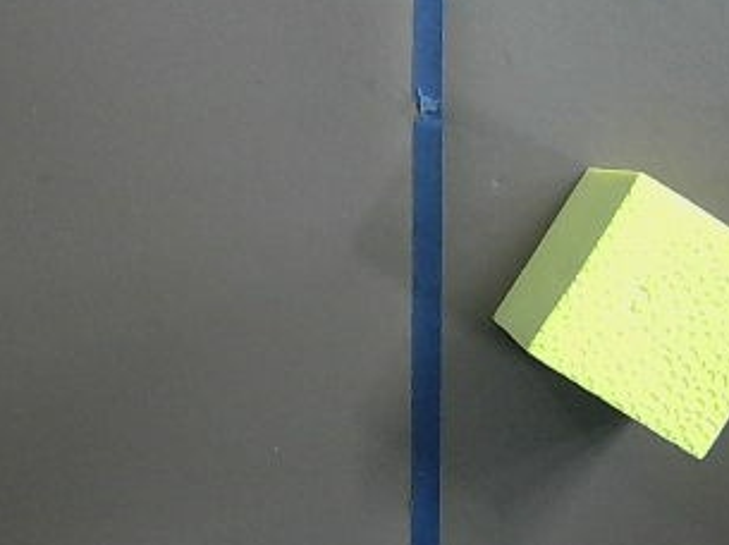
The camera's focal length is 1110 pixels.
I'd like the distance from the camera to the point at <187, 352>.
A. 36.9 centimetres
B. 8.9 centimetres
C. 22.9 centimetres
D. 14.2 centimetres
A.
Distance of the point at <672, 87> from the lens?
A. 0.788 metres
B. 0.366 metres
B.
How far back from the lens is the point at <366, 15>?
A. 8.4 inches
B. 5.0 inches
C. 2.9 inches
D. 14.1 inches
D.
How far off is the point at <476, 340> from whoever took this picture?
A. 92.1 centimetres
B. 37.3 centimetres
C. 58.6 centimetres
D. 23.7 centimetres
B.
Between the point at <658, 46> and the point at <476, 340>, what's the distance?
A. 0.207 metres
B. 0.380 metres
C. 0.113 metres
C.
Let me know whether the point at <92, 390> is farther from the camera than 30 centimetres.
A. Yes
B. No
A.
